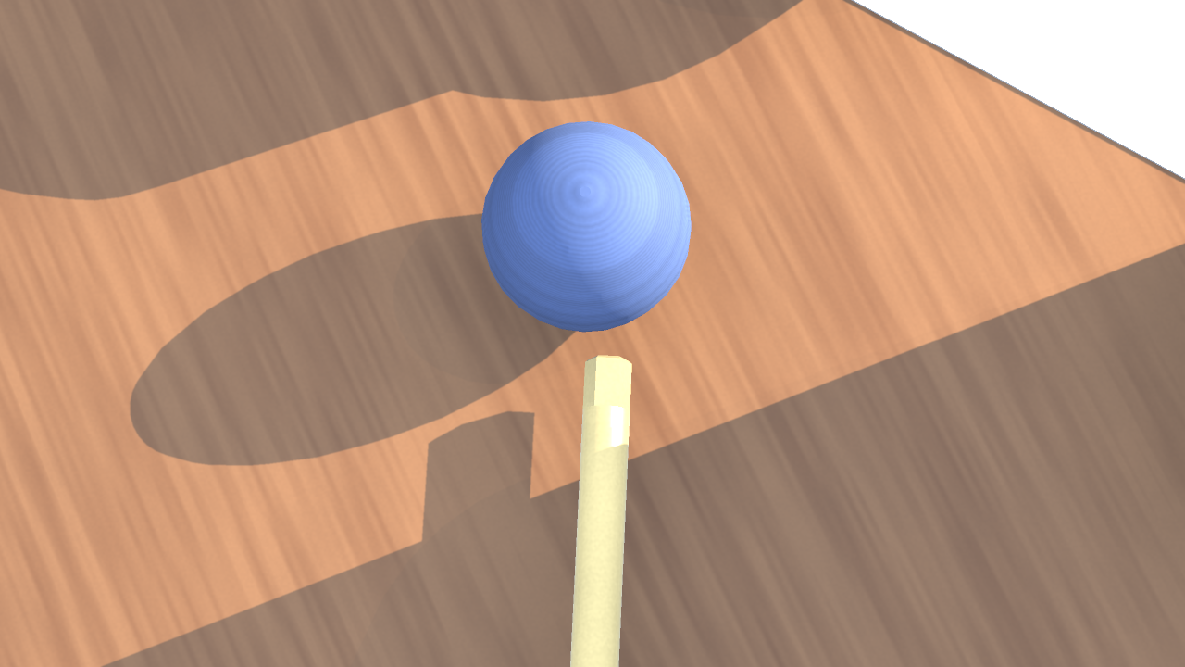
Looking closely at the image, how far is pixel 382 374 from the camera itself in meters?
0.498

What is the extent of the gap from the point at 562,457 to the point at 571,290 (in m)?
0.039

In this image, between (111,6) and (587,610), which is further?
(111,6)

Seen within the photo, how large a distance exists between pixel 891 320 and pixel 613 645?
8.7 cm

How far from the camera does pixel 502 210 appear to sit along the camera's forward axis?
1.551ft

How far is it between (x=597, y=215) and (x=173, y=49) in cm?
10.7

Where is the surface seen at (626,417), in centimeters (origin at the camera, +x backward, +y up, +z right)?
(-48.0, -1.6, 0.6)

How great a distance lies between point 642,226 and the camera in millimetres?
468

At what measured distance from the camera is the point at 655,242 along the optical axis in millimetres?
470

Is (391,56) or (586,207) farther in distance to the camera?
(391,56)

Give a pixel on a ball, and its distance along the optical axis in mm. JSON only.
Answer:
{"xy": [586, 226], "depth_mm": 465}

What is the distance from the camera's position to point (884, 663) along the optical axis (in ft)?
1.577

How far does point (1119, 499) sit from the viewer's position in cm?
48.9

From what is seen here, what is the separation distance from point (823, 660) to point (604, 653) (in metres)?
0.044

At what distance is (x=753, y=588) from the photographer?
1.591 ft

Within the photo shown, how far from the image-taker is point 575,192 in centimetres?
46.6

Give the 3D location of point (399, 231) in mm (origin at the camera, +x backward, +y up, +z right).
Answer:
(-506, 20, -38)
